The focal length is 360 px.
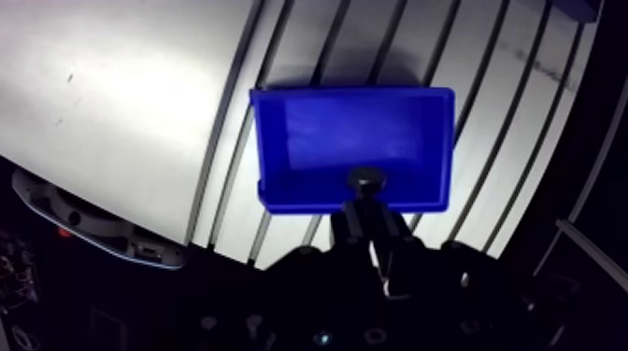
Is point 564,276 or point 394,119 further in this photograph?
point 564,276

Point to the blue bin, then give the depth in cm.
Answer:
[318,131], 34.7 cm

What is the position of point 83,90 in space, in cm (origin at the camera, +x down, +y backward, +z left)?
(-10.0, -34.0, 24.3)

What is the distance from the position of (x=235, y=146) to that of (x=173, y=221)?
0.11 m

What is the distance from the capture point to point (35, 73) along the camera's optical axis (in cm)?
33.8

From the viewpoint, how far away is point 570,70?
29.9 cm

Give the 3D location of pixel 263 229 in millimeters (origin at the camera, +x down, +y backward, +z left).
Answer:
(55, -395, 41)

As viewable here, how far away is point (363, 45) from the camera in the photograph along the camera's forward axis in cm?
31.8

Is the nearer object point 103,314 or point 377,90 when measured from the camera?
point 377,90

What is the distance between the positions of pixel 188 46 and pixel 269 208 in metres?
0.17

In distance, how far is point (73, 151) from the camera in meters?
0.36

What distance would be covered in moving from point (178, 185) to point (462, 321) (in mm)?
334

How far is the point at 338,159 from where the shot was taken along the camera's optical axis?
35.4cm

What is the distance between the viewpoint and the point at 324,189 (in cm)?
32.4

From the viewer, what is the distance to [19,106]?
35.3cm

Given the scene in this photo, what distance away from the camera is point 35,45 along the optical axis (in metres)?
0.33

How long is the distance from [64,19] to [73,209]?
23.2 centimetres

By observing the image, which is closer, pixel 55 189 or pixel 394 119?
pixel 394 119
